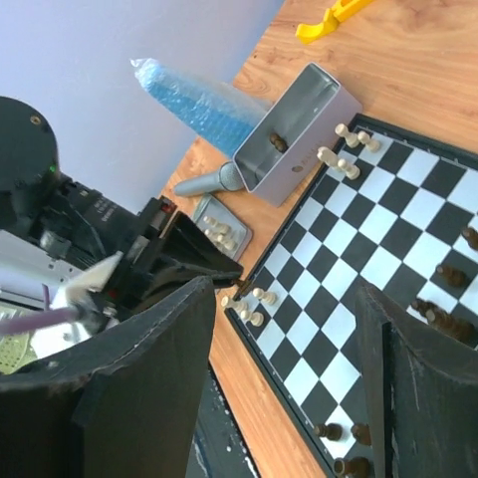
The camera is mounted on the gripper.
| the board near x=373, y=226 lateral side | Right. |
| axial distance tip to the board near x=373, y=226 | 21.6 centimeters. |
